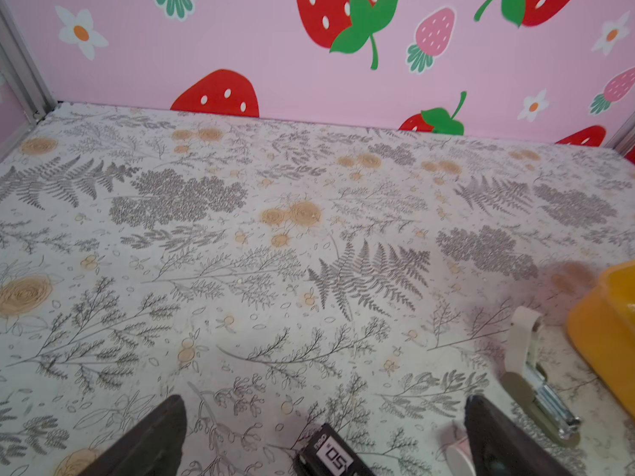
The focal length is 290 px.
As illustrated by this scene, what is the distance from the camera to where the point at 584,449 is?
0.23 m

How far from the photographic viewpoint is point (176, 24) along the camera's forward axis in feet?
1.51

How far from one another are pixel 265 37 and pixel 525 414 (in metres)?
0.58

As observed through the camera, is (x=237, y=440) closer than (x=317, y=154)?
Yes

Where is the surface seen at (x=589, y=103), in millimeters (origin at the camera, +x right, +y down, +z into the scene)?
(594, -274, 609)

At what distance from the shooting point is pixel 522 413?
0.24m

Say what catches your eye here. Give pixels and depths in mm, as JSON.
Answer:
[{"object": "black stapler", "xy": [333, 457], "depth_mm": 176}]

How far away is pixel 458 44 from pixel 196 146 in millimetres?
483

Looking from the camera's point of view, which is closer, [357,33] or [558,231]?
[558,231]

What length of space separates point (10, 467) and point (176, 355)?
107 mm

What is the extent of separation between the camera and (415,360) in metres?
0.26

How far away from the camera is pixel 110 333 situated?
0.818ft

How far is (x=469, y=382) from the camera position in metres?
0.25

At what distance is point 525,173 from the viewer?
519 mm

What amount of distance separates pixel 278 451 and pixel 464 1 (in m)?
0.64

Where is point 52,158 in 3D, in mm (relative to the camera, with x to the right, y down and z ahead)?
(-344, -96, 389)

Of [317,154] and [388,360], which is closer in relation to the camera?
[388,360]

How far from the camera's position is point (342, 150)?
1.610 feet
